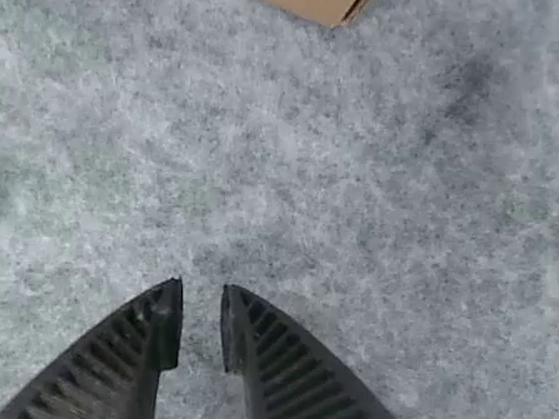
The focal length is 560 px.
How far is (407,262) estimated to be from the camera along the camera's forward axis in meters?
0.151

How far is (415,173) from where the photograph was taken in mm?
153

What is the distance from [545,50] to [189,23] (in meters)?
0.099

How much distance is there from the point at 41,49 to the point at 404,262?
10.8cm

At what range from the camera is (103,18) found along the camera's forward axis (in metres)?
0.142

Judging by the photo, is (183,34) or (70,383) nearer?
(70,383)

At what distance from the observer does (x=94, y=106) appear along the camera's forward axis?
13.9 centimetres

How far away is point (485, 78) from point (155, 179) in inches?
3.70

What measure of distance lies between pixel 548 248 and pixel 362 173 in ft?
0.181

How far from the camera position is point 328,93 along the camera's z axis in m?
0.151

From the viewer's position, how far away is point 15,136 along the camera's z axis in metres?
0.135

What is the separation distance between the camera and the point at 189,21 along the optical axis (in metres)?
0.146

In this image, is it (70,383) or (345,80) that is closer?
(70,383)

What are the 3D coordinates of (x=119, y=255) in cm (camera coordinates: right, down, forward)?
(-4.0, 1.1, 13.8)

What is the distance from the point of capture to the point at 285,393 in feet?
0.317

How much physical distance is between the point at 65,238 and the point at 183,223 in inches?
1.14

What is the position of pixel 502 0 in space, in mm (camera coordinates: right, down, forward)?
(62, -58, 161)

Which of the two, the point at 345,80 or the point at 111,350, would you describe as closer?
the point at 111,350

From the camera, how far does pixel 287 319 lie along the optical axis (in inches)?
4.68

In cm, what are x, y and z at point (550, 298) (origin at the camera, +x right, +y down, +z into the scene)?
(7.3, 2.4, 15.7)

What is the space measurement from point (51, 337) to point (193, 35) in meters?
0.084
